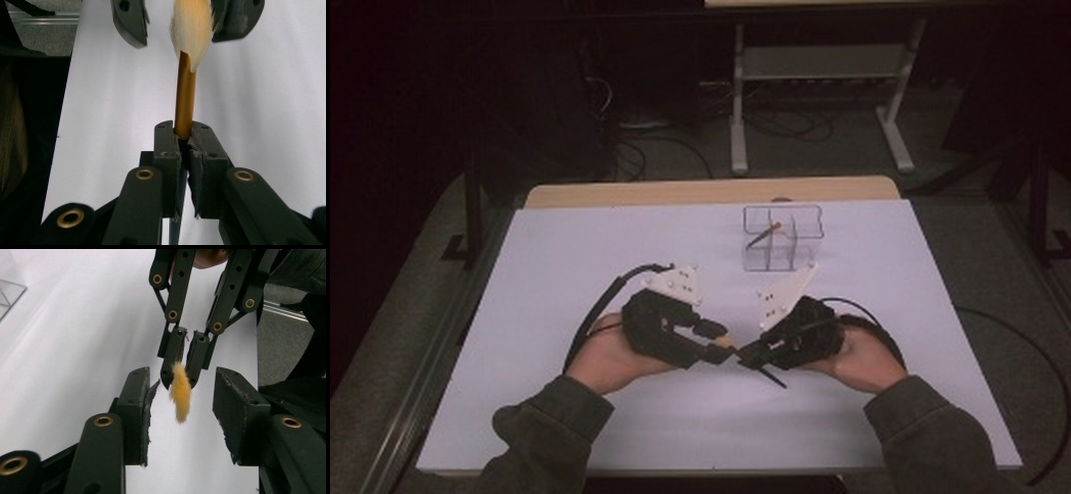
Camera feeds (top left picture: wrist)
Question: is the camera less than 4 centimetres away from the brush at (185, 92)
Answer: No.

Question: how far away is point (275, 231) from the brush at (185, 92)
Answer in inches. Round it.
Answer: 2

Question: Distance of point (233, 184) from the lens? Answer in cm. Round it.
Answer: 6

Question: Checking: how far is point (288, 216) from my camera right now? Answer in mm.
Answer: 52

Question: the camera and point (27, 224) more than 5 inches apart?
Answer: Yes.

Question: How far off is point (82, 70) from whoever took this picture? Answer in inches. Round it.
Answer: 10

